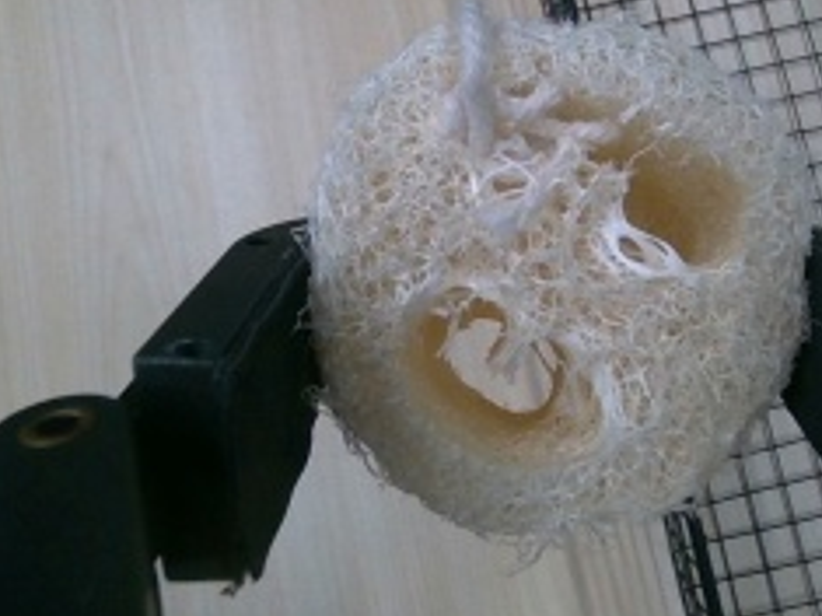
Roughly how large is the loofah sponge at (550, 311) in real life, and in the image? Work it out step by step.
True size ≈ 5.0 cm
Edges: (516, 535), (595, 27)
Size in the image = √((595 - 516)² + (535 - 27)²) = 514 px
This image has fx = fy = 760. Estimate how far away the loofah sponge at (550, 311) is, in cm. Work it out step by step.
Distance = focal length × true size / size in the image = 760 × 5.0 / 514 = 7.4 cm
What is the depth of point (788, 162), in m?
0.076
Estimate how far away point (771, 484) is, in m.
0.260
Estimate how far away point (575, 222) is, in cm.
7.1
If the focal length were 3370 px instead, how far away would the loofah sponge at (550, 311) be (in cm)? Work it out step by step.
Distance = focal length × true size / size in the image = 3370 × 5.0 / 514 = 32.8 cm
